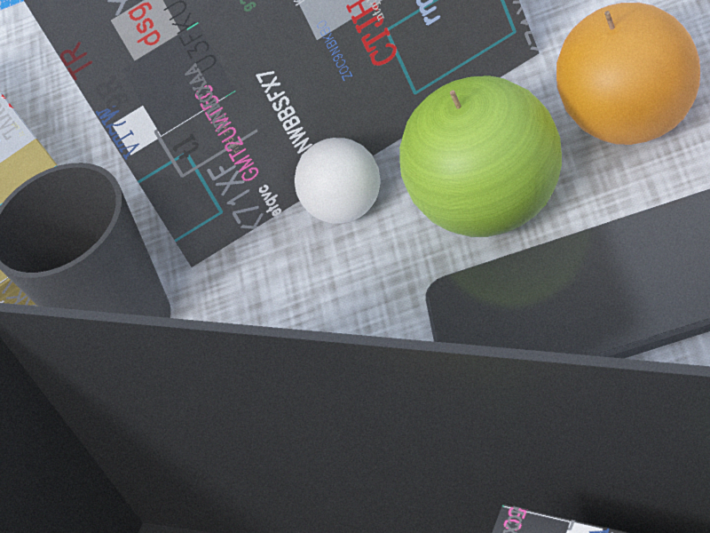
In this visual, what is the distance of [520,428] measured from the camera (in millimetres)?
787

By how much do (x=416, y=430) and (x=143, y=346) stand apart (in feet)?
0.38

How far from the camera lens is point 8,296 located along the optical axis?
1.07 meters

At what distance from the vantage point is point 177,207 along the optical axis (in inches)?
41.14

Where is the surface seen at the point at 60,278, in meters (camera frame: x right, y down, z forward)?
(-0.138, 0.006, 0.985)

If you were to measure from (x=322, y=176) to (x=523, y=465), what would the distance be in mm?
262

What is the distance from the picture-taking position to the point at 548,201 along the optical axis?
3.352ft

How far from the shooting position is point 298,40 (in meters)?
1.01

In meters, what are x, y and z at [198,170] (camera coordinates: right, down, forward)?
(-0.077, -0.048, 1.036)

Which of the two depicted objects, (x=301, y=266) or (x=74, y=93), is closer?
(x=301, y=266)

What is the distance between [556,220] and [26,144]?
297mm

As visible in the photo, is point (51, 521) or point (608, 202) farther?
point (608, 202)

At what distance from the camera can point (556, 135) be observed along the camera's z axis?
0.99m

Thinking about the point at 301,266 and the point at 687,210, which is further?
the point at 301,266

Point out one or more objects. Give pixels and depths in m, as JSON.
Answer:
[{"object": "cup", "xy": [67, 229], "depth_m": 1.048}]

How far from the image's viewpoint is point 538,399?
765mm

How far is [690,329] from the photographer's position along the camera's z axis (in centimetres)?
93.6

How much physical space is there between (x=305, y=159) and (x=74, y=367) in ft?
0.70
